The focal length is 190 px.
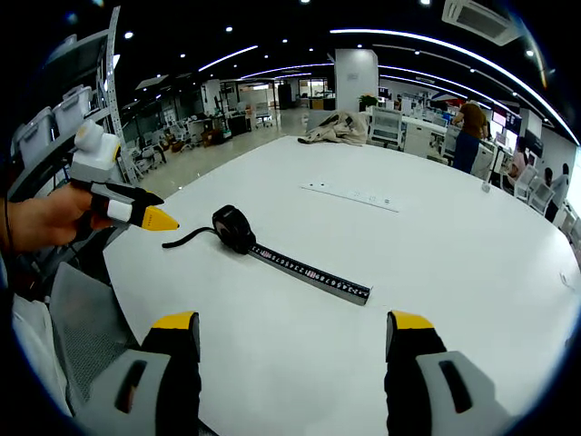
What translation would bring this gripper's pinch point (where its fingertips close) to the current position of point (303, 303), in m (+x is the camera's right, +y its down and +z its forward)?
(0.011, 0.064, 0.160)

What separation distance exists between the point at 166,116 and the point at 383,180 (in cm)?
650.6

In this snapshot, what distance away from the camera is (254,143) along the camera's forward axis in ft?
12.423

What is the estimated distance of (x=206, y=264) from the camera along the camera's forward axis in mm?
358

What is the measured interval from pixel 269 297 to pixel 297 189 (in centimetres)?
35.9

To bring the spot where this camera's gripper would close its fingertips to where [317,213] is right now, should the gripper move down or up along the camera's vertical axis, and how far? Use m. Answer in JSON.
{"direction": "up", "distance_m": 0.090}

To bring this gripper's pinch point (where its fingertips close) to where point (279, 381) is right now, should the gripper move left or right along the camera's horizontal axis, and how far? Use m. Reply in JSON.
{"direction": "left", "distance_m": 0.023}

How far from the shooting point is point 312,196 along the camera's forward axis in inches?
21.05

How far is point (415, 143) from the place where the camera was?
2.439 metres

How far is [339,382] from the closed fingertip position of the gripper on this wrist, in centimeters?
16.5

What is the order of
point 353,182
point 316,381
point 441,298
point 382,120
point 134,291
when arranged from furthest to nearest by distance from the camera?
point 382,120
point 353,182
point 134,291
point 441,298
point 316,381

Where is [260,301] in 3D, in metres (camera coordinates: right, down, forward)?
(-0.054, 0.125, 0.293)

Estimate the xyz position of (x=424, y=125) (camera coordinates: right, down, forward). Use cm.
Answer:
(207.8, -157.1, 224.1)

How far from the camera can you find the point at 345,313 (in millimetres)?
265

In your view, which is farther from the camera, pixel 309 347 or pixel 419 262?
pixel 419 262

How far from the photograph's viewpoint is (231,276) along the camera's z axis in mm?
335

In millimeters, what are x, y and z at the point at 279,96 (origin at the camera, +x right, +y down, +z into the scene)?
(-466, -4032, 5099)

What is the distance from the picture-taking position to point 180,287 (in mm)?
313

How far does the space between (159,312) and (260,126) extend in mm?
5805

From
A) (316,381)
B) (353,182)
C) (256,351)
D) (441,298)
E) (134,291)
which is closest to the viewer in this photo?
(316,381)

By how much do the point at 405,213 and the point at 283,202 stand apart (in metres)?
0.333

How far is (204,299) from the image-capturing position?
295 millimetres

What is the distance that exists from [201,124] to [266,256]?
5.400 meters

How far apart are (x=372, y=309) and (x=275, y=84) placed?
6775 mm

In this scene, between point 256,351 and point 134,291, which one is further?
point 134,291

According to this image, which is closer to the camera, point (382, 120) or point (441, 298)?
point (441, 298)

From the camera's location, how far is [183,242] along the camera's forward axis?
411mm
